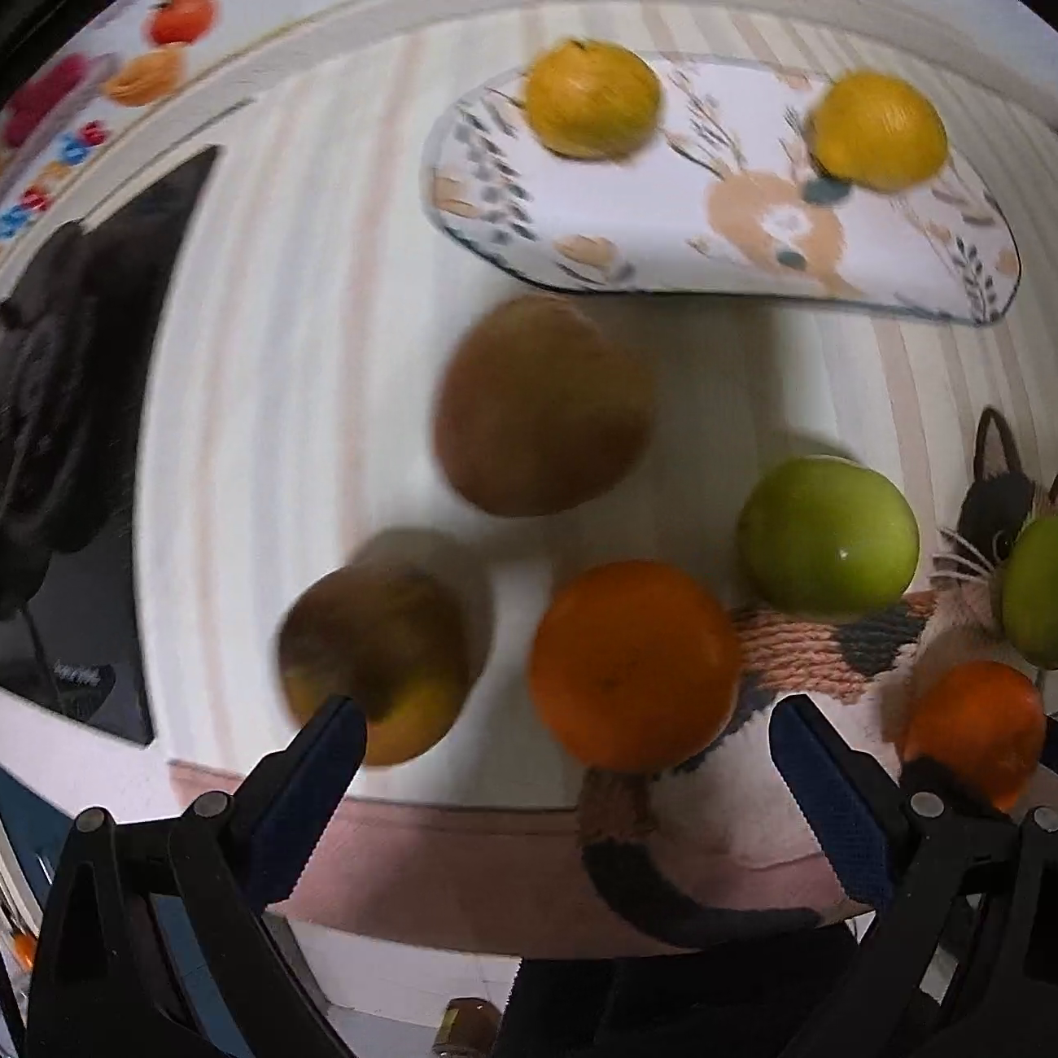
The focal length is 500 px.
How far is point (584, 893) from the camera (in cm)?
16.7
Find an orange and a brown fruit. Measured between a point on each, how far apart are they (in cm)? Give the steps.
Orange: at (636, 659), depth: about 12.5 cm
Brown fruit: at (541, 409), depth: about 11.7 cm
Offset across the image: about 6.6 cm
Depth offset = 12.5 - 11.7 = 0.8 cm
Straight-line distance = sqrt(offset across the image^2 + depth offset^2) = sqrt(6.6^2 + 0.8^2) = 6.6 cm
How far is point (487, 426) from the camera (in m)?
0.120
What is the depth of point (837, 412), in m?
0.165
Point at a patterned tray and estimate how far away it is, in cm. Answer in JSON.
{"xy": [726, 203], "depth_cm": 16.3}
